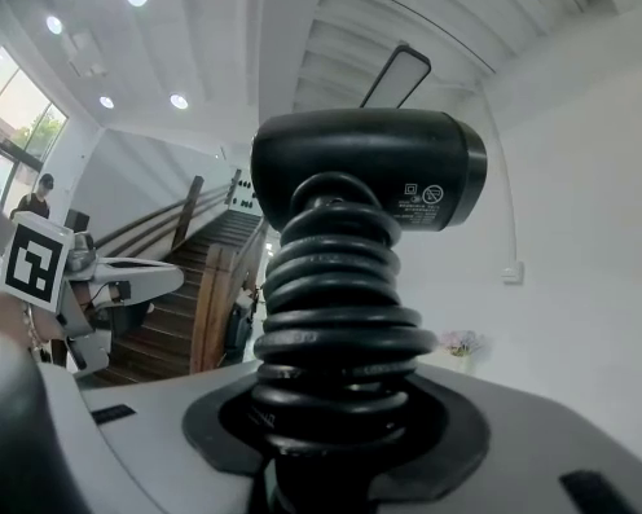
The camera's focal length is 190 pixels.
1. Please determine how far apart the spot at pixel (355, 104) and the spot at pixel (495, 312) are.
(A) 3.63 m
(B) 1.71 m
(B)
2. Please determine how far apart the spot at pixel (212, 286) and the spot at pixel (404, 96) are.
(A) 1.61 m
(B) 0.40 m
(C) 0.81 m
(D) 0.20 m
(A)
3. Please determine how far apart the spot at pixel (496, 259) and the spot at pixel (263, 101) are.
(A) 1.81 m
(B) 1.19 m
(A)
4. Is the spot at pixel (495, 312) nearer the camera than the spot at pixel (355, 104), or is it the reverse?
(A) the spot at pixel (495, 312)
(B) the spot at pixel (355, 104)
(A)
